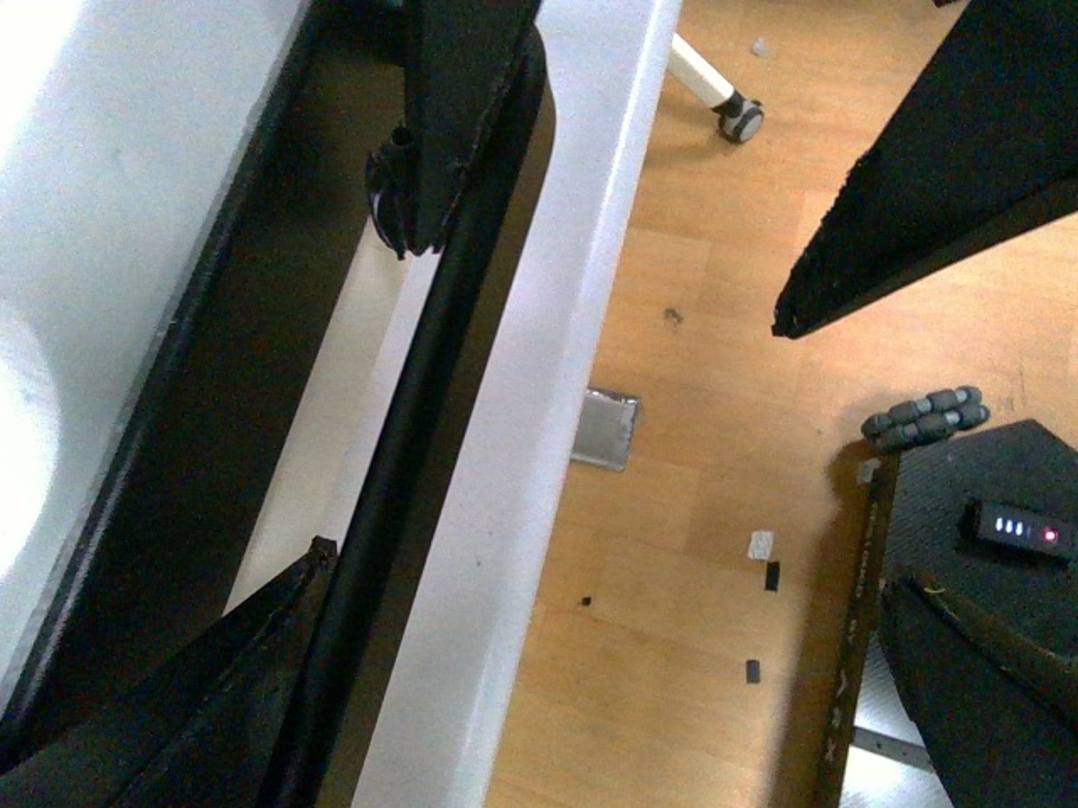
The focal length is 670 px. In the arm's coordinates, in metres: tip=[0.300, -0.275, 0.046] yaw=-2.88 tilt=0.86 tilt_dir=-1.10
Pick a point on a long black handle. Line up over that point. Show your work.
Long black handle: pixel (393, 463)
Where the gripper would land: (677, 621)
Gap right in the image ≈ -0.025 m
Gap up in the image ≈ 0.010 m
Image right, in the arm's axes = (cos(yaw), sin(yaw)) = (cos(-2.88), sin(-2.88)) = (-0.966, -0.259)
Image up, in the arm's axes = (-sin(yaw), cos(yaw)) = (0.259, -0.966)
Move = gap right × image right + gap up × image up = -0.025 × (-0.966, -0.259) + 0.010 × (0.259, -0.966) = (0.027, -0.003) m
New position = tip + move = (0.300, -0.275) + (0.027, -0.003) = (0.327, -0.278) m
Length of the move = √(0.027² + (-0.003)²) = 0.027 m
Lined up before moving (within 0.02 m)? 0.027 ≥ 0.02, so no
